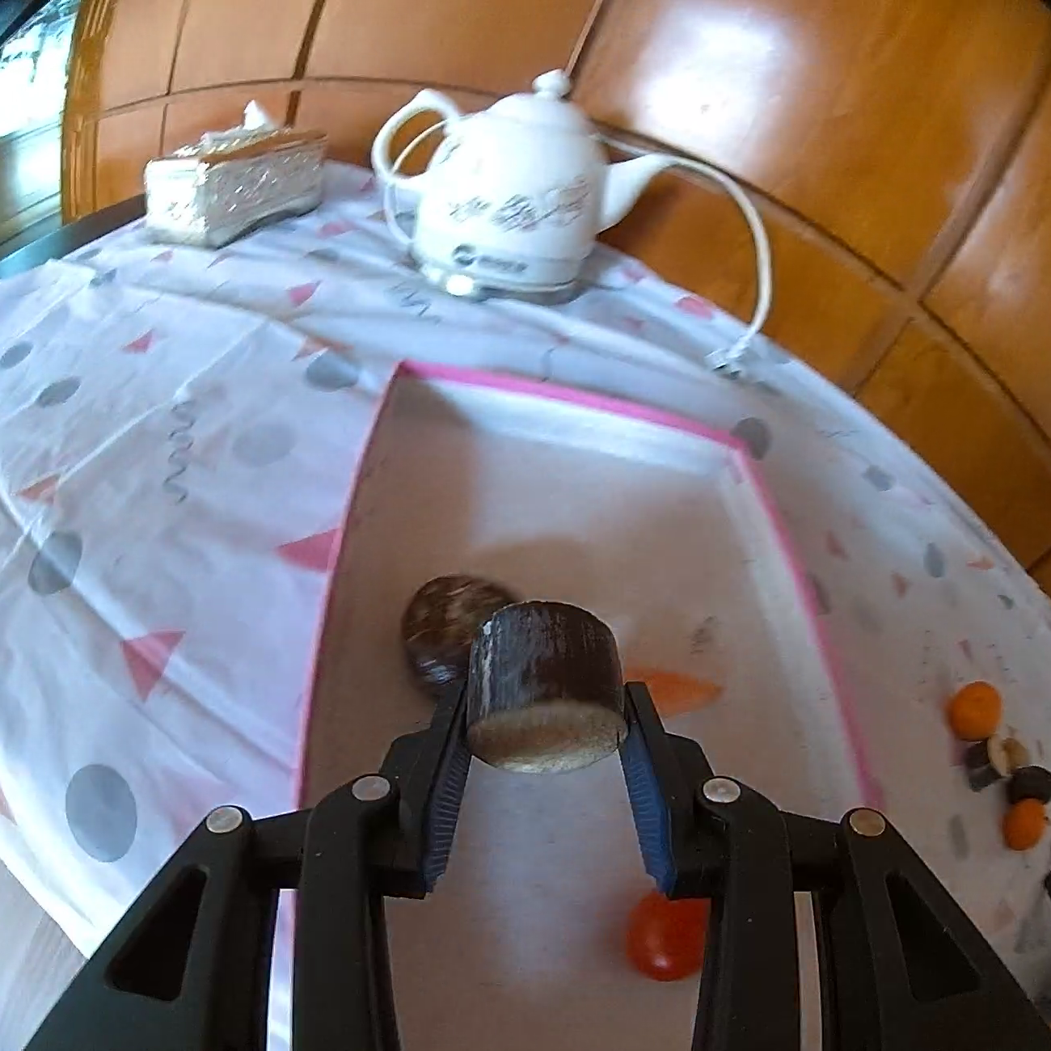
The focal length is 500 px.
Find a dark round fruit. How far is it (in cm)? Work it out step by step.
Pixel: (440, 626)
Edges: (413, 675), (479, 577)
Size in pixels = √((479 − 413)² + (675 − 577)²) = 118 px
Real size ≈ 3.6 cm
Distance from the camera = focal length × real size / size in pixels = 500 × 3.6 / 118 = 15.3 cm
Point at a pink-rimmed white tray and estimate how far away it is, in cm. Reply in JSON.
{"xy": [549, 453], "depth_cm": 23.5}
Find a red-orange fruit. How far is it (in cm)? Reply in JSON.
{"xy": [662, 939], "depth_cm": 10.2}
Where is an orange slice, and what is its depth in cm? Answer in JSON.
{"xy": [682, 690], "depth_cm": 15.9}
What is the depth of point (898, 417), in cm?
40.4
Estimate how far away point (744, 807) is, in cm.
6.8
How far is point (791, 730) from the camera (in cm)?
18.2
